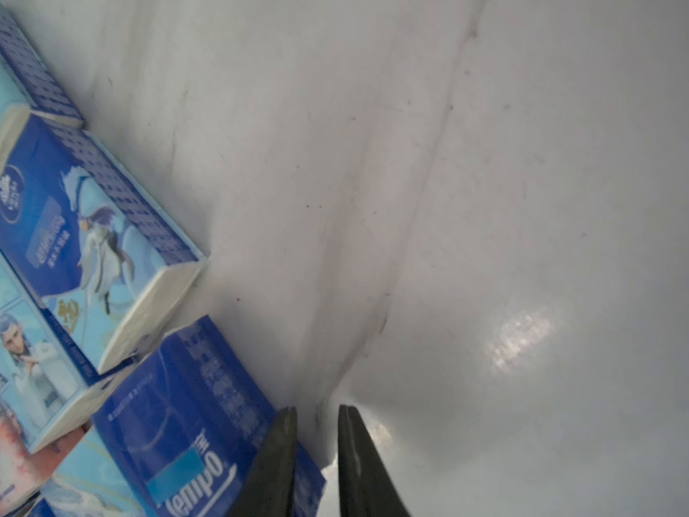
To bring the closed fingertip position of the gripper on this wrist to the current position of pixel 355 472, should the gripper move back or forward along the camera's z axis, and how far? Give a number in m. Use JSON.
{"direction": "back", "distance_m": 0.026}

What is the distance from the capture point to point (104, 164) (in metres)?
0.102

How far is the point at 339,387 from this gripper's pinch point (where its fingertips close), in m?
0.015

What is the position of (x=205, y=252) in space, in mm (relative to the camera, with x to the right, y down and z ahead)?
(-57, -2, 111)

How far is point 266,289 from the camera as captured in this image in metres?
0.108

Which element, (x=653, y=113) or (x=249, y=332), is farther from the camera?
(x=249, y=332)

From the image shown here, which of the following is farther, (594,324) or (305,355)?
(305,355)

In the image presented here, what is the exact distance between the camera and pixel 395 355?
0.100 m

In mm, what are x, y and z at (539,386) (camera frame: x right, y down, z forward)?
(57, 35, 92)

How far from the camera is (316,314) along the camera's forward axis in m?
0.105

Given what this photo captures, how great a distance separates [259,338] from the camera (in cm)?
11.1

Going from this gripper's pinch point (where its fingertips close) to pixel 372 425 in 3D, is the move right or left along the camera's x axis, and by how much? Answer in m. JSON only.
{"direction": "right", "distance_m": 0.019}

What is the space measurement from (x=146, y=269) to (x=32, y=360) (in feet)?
0.232

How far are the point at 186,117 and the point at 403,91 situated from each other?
0.263 ft

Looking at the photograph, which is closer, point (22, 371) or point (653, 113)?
point (653, 113)

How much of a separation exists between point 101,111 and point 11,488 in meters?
0.161

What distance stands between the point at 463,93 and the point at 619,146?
40 millimetres

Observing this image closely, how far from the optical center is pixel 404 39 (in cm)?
8.8

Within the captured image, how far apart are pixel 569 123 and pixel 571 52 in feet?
0.054

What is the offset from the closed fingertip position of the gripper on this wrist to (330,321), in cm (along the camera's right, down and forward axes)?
(0.4, -3.0, 0.9)

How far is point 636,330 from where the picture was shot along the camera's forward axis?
85mm

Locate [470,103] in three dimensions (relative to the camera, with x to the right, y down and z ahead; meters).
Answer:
(0.035, -0.041, 0.086)

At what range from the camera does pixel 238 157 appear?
103mm

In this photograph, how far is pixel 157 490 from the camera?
3.49 inches

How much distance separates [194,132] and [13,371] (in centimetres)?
11.7
